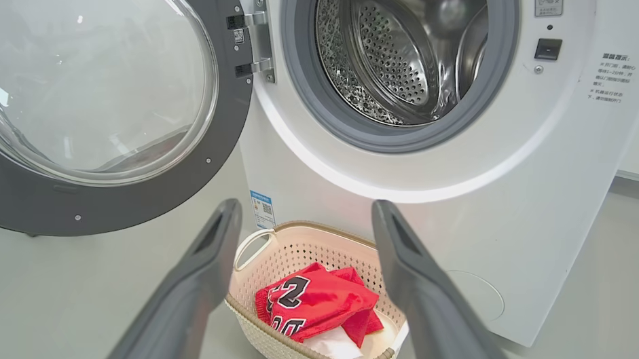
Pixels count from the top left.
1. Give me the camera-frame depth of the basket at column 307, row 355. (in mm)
415 mm.
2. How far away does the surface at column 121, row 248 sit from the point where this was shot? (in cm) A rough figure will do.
80 cm.
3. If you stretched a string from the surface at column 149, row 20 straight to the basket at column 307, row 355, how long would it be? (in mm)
473 mm.
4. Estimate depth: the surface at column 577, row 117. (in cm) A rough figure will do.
37 cm.
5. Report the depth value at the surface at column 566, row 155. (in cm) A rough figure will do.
39 cm.
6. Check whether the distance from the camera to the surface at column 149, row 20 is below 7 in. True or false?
False.
